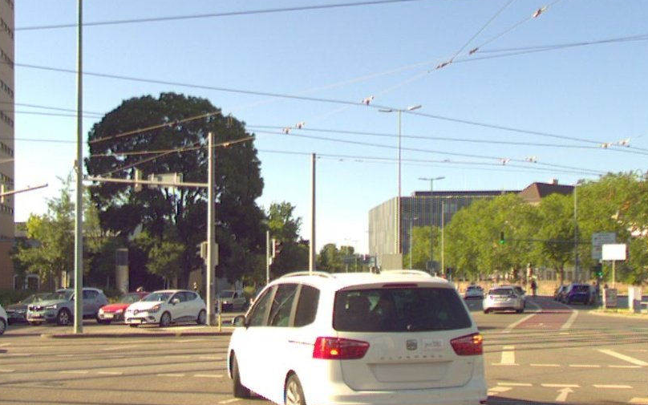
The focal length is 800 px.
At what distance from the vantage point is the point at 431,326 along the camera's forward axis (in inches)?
294

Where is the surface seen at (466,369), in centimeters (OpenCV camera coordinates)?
(123, 145, 742)

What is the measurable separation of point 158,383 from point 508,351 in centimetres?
679

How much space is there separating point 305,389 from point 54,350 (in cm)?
1281

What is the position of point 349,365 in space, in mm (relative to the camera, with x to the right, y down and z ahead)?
(216, 1421, 7279)

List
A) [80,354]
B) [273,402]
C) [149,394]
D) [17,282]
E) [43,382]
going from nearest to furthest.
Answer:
1. [273,402]
2. [149,394]
3. [43,382]
4. [80,354]
5. [17,282]

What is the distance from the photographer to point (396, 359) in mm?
7272

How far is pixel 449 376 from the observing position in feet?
24.2

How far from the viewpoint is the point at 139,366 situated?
1555cm

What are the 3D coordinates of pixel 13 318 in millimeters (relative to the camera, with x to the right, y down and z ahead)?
(-10875, 3911, 26602)

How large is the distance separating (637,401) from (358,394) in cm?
604

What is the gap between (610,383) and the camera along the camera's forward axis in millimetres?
13503

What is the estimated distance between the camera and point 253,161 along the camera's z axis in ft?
242

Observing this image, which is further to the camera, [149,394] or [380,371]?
[149,394]

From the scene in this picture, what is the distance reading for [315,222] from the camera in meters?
35.8

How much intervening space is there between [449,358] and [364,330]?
2.65 feet

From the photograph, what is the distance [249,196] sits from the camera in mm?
73365

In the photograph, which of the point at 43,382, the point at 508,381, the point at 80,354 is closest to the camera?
the point at 508,381

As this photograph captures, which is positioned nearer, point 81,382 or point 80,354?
point 81,382

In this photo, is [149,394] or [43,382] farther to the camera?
[43,382]

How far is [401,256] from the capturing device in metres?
48.5

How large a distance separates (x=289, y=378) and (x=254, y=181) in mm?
67046

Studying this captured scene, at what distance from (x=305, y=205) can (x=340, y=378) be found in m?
28.5
